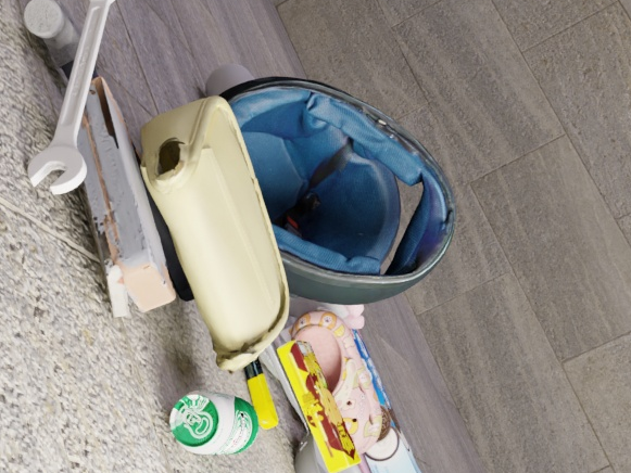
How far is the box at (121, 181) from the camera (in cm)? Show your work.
Edge pixels: (94, 77), (151, 310)
Actual size: about 20.4 cm
Size in pixels = sqrt((151 - 94)^2 + (310 - 77)^2) = 240 px
Focal length: about 1000 px
Distance = focal length * actual size / size in pixels = 1000 * 20.4 / 240 = 85.0 cm
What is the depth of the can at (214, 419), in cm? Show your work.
Edge pixels: (169, 424), (258, 424)
Actual size: about 7.7 cm
Size in pixels = 258 - 169 = 89 px
Distance = focal length * actual size / size in pixels = 1000 * 7.7 / 89 = 86.5 cm
